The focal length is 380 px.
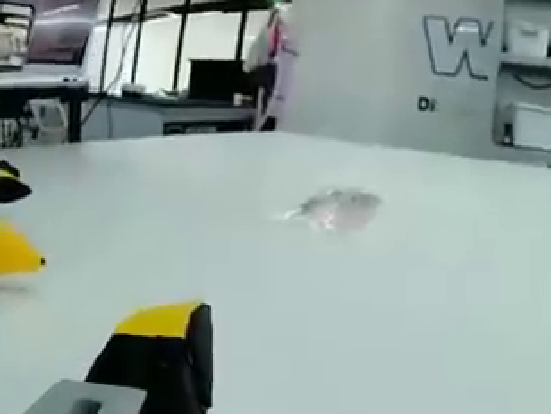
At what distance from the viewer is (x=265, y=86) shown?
2.745 meters

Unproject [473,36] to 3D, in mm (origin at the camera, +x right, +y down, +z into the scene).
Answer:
(1410, -1246, 2287)

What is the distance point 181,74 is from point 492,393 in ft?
15.164

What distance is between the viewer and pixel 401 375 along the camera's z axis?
175mm

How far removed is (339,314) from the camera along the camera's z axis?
0.235 meters

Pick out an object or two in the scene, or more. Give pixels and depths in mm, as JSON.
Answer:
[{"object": "bag", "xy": [335, 210], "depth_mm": 405}]

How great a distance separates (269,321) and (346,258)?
4.57 inches

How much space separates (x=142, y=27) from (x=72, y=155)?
4.787m

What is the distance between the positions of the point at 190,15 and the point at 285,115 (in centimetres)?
225.0

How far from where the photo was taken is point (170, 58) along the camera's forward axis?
4344 mm

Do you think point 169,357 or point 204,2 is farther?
point 204,2

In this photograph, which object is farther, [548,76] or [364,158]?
[548,76]

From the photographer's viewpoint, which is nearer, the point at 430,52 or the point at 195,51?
the point at 430,52

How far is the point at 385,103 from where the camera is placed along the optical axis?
2.712 meters

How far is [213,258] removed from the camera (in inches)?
12.12

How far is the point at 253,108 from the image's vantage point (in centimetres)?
281.3

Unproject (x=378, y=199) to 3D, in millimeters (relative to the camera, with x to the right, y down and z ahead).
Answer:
(120, -8, 432)

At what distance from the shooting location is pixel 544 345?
178 millimetres
